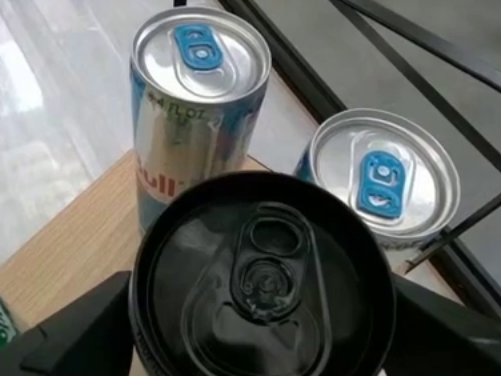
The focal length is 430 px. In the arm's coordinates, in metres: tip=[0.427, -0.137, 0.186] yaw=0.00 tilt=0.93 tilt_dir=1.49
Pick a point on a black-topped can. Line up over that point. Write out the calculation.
Black-topped can: at (259, 302)
Where the gripper would land: (257, 301)
Error right in the image ≈ -0.003 m
Error up in the image ≈ -0.006 m
Image right, in the arm's axes = (cos(yaw), sin(yaw)) = (cos(0.00), sin(0.00)) = (1.000, 0.000)
Image up, in the arm's axes = (-sin(yaw), cos(yaw)) = (0.000, 1.000)
Move = error right × image right + error up × image up = -0.003 × (1.000, 0.000) + (-0.006) × (0.000, 1.000) = (-0.003, -0.006) m
Goal = tip + move = (0.427, -0.137) + (-0.003, -0.006) = (0.424, -0.143) m
Length of the move = √((-0.003)² + (-0.006)²) = 0.007 m
Already lined up (within 0.02 m)? 0.007 < 0.02, so yes
